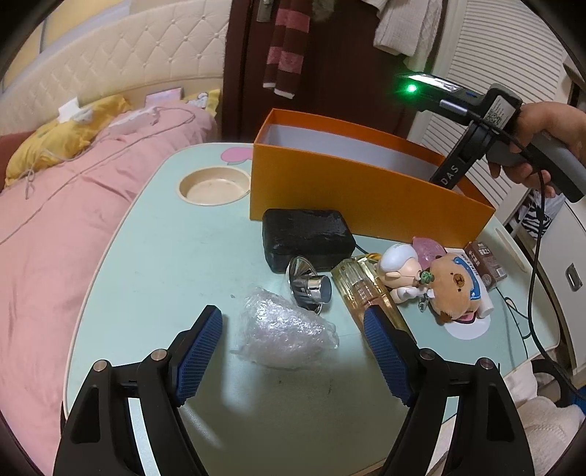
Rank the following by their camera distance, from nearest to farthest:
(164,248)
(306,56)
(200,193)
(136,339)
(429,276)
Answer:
(136,339)
(429,276)
(164,248)
(200,193)
(306,56)

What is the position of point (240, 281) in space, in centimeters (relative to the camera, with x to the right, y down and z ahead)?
(-3.4, 2.1, 14.3)

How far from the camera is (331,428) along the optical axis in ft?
0.288

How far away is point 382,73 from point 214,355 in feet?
3.200

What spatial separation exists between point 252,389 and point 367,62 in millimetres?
956

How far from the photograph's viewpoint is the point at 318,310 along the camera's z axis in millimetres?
126

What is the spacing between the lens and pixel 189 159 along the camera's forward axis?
9.60 inches

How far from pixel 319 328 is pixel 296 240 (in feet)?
0.177

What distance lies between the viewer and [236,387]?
0.098 m

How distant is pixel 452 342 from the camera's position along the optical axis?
0.129 metres

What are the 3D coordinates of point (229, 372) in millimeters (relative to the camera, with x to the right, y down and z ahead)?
(-33, 65, 103)

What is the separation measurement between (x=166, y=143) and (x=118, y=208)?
0.221 metres

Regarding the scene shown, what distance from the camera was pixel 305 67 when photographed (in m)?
0.610

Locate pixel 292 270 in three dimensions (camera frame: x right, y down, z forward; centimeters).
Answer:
(0.0, 1.2, 12.2)

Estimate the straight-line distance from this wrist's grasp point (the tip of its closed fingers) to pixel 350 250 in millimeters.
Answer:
52

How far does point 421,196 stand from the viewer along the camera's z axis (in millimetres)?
158

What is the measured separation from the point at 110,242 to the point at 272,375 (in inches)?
6.31

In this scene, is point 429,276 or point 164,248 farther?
point 164,248

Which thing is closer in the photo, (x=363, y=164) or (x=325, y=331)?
(x=325, y=331)

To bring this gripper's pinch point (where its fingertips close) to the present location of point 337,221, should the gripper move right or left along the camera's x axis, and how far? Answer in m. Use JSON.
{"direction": "right", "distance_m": 0.031}

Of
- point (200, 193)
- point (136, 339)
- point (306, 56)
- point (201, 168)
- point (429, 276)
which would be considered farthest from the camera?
point (306, 56)

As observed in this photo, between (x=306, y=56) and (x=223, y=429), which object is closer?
(x=223, y=429)

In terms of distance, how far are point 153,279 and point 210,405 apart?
0.089m

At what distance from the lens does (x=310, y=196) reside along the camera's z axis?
0.162 meters

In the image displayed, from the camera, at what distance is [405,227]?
18.3 centimetres

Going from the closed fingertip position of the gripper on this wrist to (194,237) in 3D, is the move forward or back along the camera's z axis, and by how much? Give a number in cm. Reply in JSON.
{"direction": "forward", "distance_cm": 3.0}

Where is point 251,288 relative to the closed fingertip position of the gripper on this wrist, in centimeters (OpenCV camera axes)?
(-2.6, -1.0, 0.9)
